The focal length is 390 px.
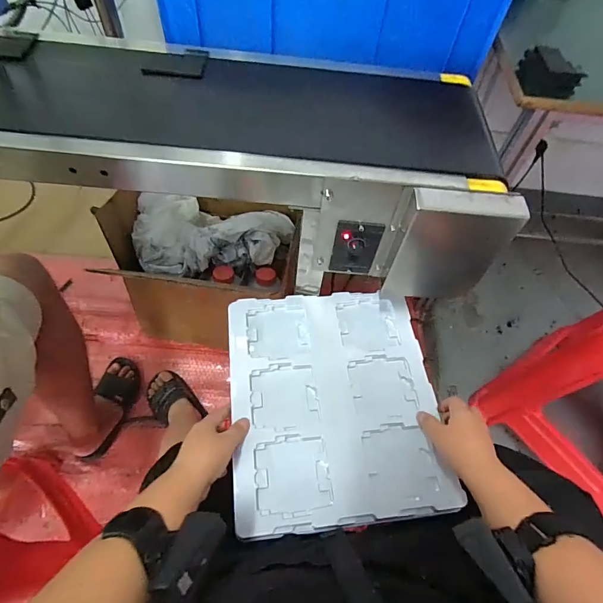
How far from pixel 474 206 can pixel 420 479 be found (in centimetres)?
34.3

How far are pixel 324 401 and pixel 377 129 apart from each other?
51.5 cm

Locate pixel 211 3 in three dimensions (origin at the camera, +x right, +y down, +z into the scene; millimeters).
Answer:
(-149, -493, 638)

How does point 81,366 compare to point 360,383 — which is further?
point 81,366

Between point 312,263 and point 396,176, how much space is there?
0.169 meters

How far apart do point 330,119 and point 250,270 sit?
1.269ft

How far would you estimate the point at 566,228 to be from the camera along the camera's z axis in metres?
1.610

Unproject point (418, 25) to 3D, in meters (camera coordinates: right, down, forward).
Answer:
(0.192, -0.452, 0.630)

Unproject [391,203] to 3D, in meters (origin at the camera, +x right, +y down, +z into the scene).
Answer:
(0.107, -0.116, 0.457)

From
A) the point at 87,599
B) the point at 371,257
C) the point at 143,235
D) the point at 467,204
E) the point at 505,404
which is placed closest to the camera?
the point at 87,599

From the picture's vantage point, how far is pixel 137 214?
37.03 inches

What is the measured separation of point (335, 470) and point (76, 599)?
0.300 meters

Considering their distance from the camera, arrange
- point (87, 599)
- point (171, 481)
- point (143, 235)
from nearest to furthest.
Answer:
point (87, 599) → point (171, 481) → point (143, 235)

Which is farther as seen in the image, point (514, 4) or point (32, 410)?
point (32, 410)

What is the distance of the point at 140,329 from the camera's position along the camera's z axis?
3.563ft

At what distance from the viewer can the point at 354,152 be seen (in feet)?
2.485

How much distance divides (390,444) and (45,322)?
676 mm

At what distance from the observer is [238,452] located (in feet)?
1.599

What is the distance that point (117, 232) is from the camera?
871mm

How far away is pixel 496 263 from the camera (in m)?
1.370

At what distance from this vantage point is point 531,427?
940mm

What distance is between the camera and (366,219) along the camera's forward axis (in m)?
0.483

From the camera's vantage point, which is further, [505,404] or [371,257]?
[505,404]
